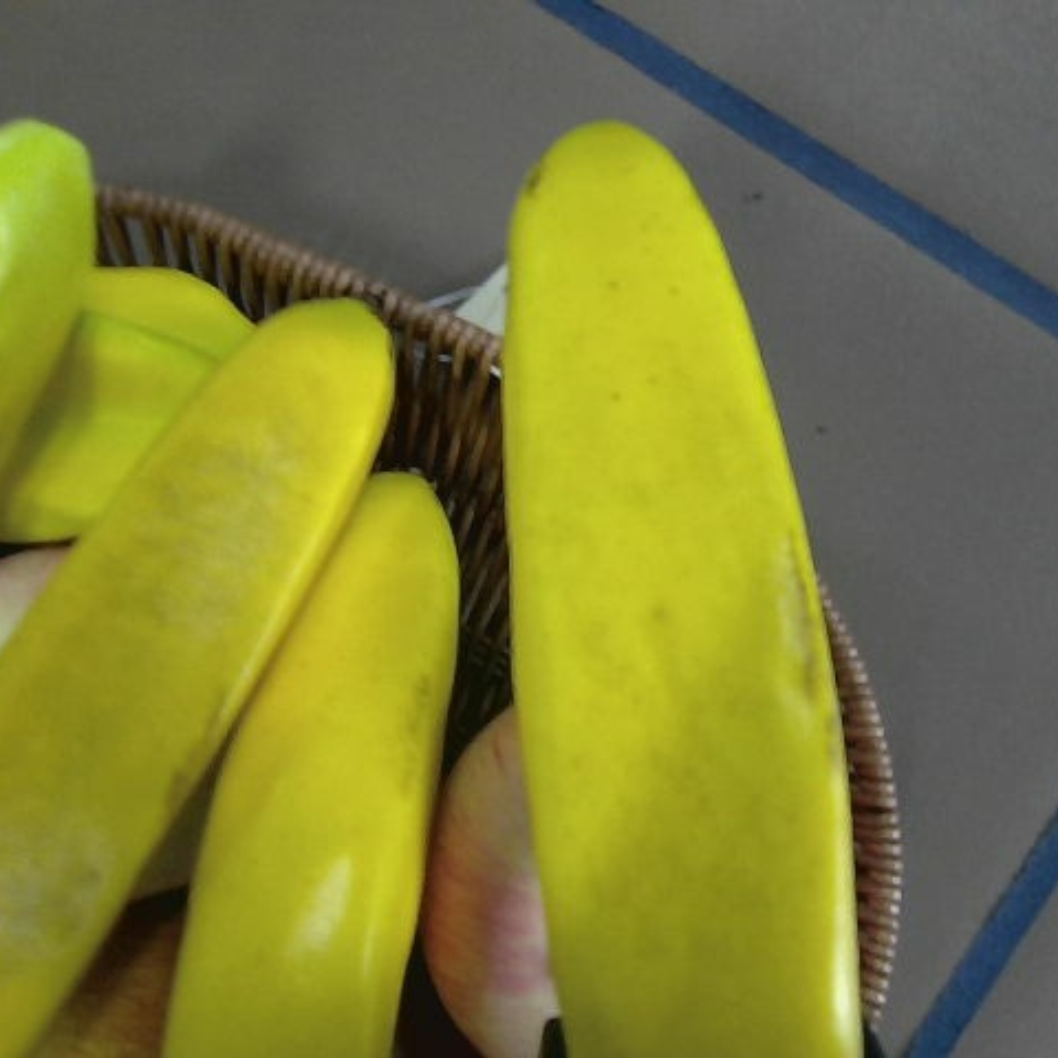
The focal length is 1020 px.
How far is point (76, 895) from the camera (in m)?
0.115
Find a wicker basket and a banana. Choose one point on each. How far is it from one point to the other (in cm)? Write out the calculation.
Wicker basket: at (446, 424), depth ≈ 20.9 cm
Banana: at (671, 655), depth ≈ 10.5 cm
Gap in the image plane ≈ 5.3 cm
Depth gap = 20.9 − 10.5 = 10.4 cm
Straight-line distance = √(gap in the image plane² + depth gap²) = √(5.3² + 10.4²) = 11.7 cm
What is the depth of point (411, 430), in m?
0.214
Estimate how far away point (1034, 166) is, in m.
0.305
